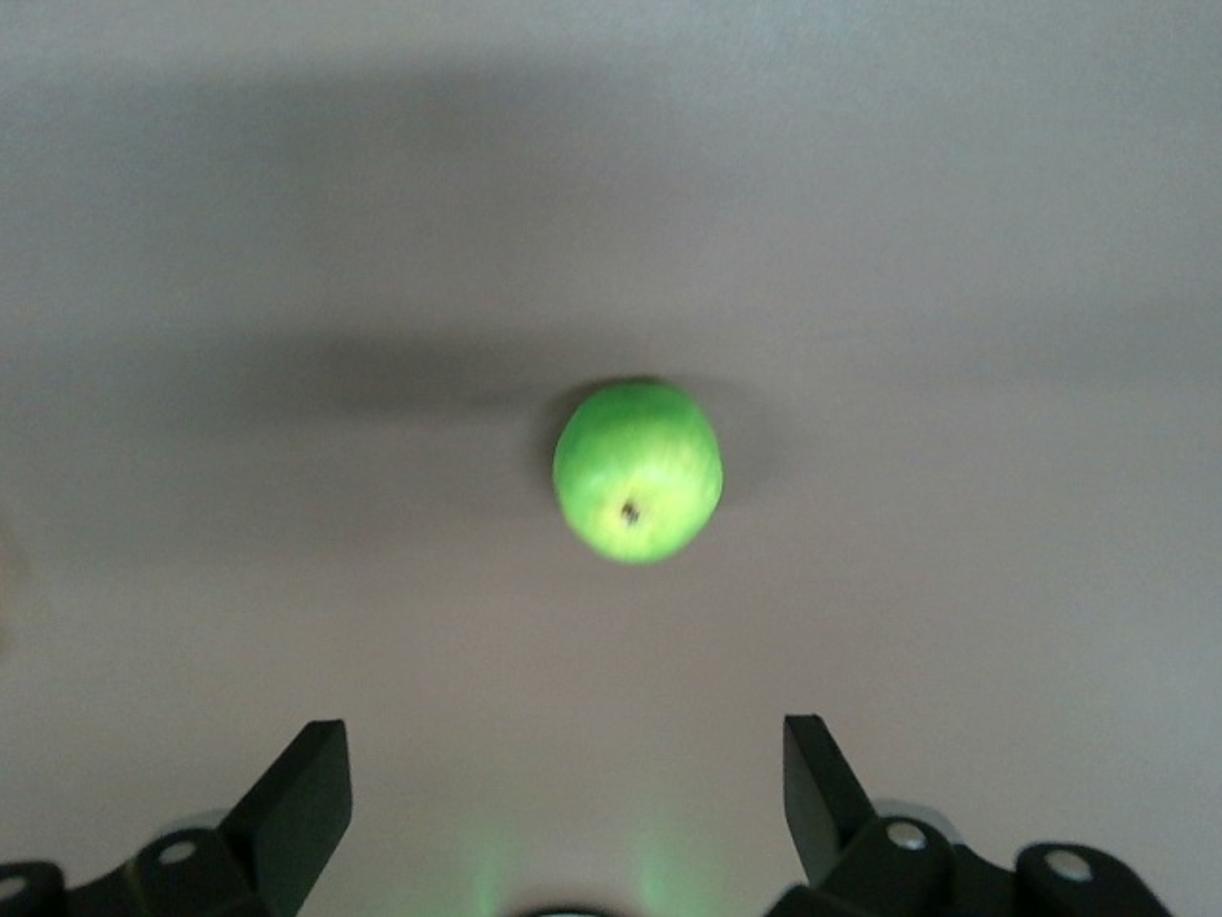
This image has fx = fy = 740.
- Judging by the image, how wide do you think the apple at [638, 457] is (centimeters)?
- 8.2 centimeters
